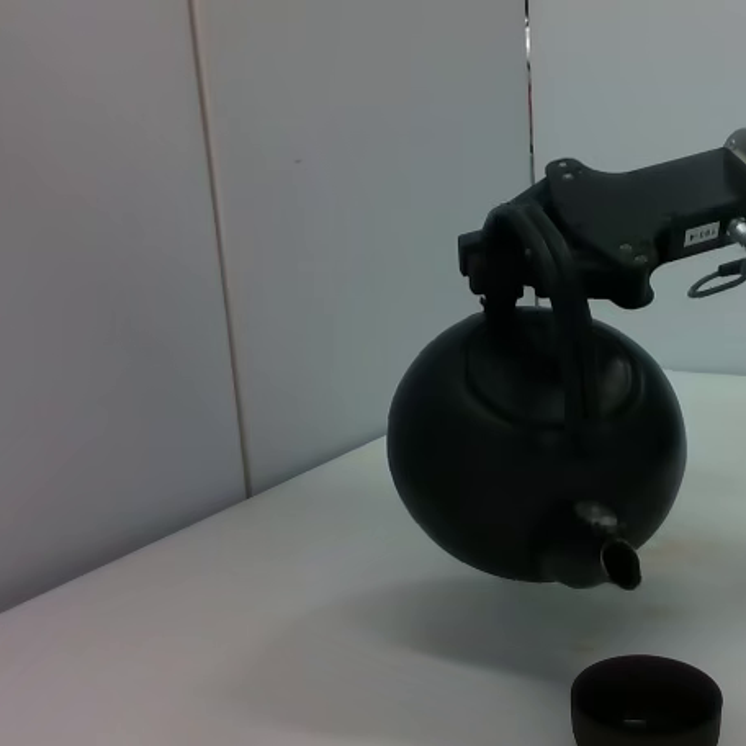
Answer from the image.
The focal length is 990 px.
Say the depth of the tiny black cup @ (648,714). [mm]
It's about 366 mm away.
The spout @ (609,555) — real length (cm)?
My estimate is 3.7 cm.
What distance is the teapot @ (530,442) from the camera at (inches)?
Approximately 15.0 in.
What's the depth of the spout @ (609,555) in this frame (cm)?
Somewhere near 36.6 cm.
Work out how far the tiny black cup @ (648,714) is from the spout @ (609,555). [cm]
Approximately 5.9 cm.
